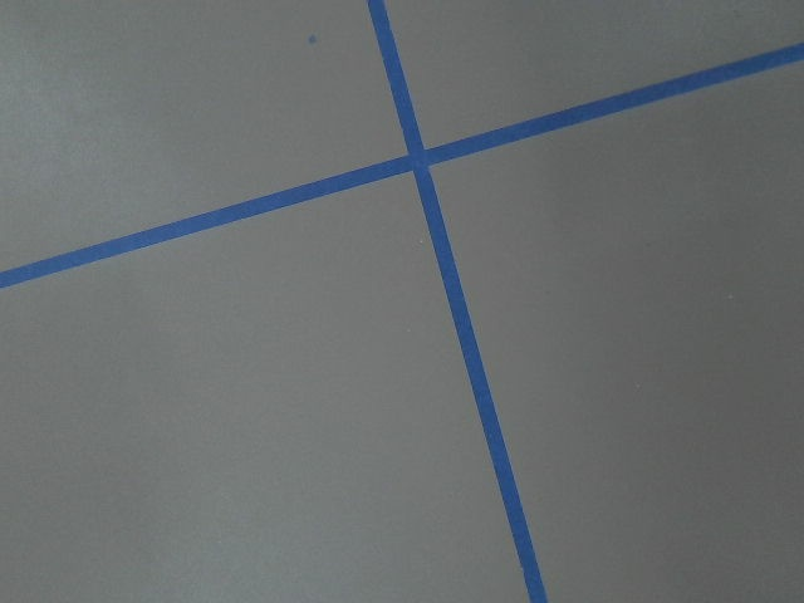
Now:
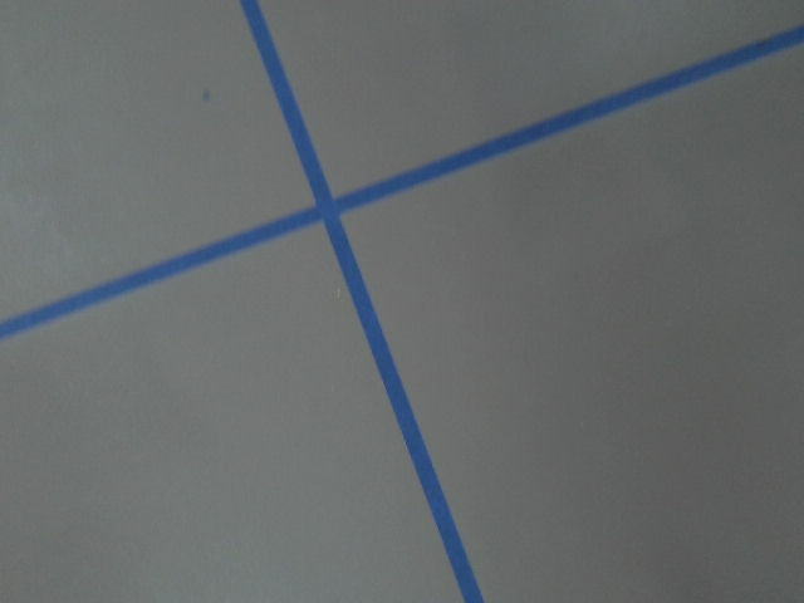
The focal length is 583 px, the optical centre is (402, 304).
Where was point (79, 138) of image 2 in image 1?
[185, 69]
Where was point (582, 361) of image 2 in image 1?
[648, 327]
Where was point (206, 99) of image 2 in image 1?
[311, 42]
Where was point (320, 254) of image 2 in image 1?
[408, 202]
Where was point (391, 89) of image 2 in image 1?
[491, 48]
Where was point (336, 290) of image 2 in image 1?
[419, 238]
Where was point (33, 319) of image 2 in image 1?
[129, 239]
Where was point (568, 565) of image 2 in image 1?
[613, 516]
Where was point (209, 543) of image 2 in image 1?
[279, 463]
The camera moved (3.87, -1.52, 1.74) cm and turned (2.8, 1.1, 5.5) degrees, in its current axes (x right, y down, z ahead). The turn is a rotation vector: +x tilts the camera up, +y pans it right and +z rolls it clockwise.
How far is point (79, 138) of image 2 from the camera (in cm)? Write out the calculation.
Match in image 1: (185, 69)
Lens distortion: small
Corrected for the turn = (185, 69) rotated by (-2.8, -1.1, -5.5) degrees = (156, 122)
Disparity in x = 156 − 79 = 77 px
Pixels from centre = 156 − 402 = -246 px
Depth = (focal length × move right − pixels from centre × move ahead) ÷ disparity = (583 × 3.87 − (-246) × 1.74) ÷ 77 = (2256.21 − (-428.04)) ÷ 77 = 2684.25 ÷ 77 = 34.9 cm
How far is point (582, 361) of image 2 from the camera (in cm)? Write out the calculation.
Match in image 1: (648, 327)
Lens distortion: small
Corrected for the turn = (648, 327) rotated by (-2.8, -1.1, -5.5) degrees = (638, 332)
Disparity in x = 638 − 582 = 56 px
Pixels from centre = 638 − 402 = 236 px
Depth = (focal length × move right − pixels from centre × move ahead) ÷ disparity = (583 × 3.87 − 236 × 1.74) ÷ 56 = (2256.21 − 410.64) ÷ 56 = 1845.57 ÷ 56 = 33.0 cm
